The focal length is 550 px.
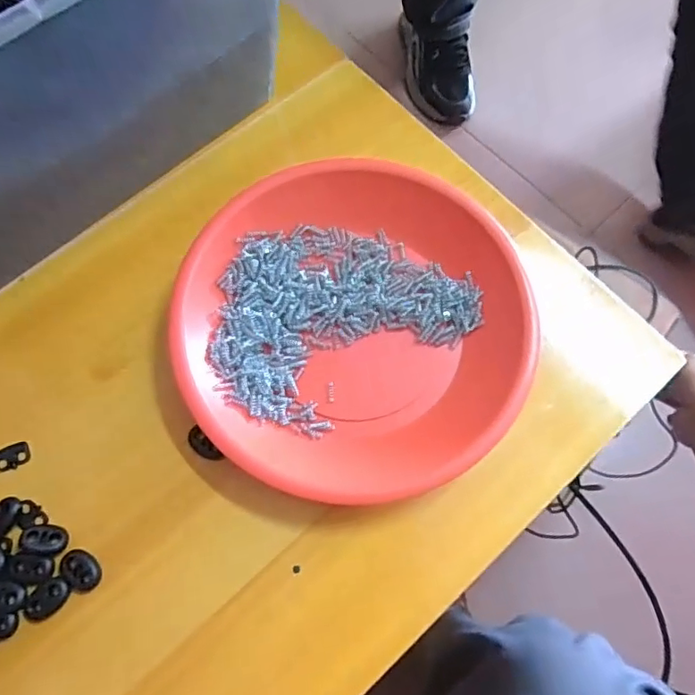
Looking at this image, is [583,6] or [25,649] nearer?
[25,649]

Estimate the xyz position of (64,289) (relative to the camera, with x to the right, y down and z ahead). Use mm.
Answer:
(-169, -34, 326)

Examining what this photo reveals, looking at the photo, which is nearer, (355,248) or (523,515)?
(523,515)

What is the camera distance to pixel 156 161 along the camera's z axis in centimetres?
34.0

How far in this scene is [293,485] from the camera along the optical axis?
0.27m

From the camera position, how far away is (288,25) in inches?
15.78

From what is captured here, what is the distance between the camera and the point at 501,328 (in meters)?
0.30

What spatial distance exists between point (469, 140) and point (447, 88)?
0.10 metres

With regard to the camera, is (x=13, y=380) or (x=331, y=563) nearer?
(x=331, y=563)

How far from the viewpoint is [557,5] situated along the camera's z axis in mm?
900

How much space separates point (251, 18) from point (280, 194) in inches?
3.96

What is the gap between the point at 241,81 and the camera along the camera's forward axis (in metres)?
0.34

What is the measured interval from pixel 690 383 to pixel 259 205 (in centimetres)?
41.1

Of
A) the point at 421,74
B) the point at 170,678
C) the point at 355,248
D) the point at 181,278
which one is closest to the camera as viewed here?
the point at 170,678

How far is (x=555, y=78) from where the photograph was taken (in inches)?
38.04

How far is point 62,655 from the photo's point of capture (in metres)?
0.26

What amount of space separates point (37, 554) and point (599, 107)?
102.6 centimetres

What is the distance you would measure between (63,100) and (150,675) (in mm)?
274

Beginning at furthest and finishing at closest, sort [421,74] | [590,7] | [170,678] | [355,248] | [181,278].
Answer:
[421,74]
[590,7]
[355,248]
[181,278]
[170,678]

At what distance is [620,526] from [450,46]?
2.637 feet

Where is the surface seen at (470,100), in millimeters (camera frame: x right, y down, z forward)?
(222, -447, 987)

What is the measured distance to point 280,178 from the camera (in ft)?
1.04

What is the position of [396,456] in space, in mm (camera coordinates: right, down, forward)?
(25, 56, 284)
